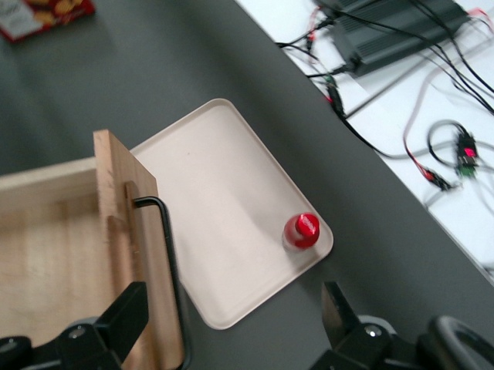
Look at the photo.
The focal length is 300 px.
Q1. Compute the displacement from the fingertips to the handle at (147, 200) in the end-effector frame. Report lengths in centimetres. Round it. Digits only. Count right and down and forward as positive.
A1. [-9, -2, +14]

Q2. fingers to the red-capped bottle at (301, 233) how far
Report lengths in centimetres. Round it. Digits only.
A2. 23

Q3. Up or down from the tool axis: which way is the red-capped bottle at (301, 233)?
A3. down

